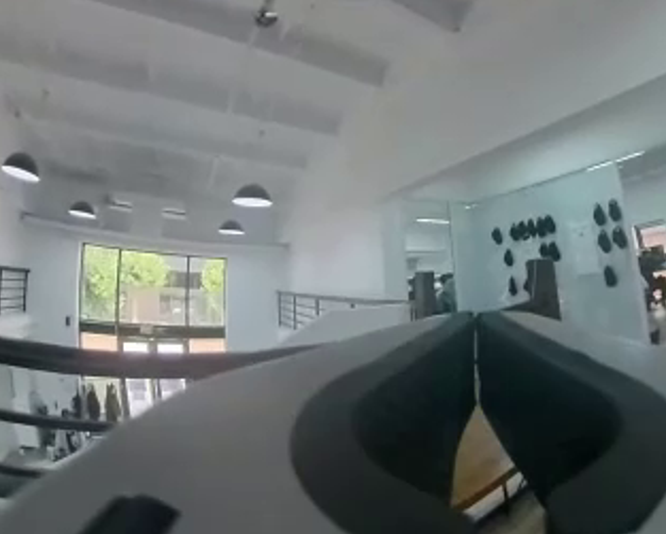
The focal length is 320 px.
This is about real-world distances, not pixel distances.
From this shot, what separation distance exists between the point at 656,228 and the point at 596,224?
9.687ft

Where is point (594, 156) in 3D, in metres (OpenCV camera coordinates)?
(2.772, -1.063, 2.530)

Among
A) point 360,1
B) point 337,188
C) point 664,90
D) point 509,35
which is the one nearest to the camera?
point 664,90

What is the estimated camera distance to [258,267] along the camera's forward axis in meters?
7.67

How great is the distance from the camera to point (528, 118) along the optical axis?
160.5cm

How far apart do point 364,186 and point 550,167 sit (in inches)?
89.18

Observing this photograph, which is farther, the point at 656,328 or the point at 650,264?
the point at 650,264

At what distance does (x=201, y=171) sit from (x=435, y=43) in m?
5.07

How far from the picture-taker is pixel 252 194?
4128 millimetres

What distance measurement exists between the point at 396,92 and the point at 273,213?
4.61 m

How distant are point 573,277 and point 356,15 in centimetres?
367.5

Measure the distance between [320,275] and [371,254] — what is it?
1720mm

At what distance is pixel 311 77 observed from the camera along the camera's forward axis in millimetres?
3536

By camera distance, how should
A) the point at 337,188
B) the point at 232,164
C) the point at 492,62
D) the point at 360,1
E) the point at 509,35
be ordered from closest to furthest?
the point at 509,35, the point at 492,62, the point at 360,1, the point at 337,188, the point at 232,164

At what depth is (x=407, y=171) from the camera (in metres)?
2.98

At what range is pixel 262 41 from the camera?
2893 mm

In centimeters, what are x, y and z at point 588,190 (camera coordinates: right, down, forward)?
(274.1, -69.3, 269.9)

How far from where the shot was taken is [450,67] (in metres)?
2.28

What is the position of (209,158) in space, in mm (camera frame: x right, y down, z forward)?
(-2235, -1740, 5697)

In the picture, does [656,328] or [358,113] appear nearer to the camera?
[656,328]

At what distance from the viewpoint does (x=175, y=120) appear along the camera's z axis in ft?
15.37

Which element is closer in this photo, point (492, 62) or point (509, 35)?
point (509, 35)

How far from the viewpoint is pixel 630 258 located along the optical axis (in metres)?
2.37
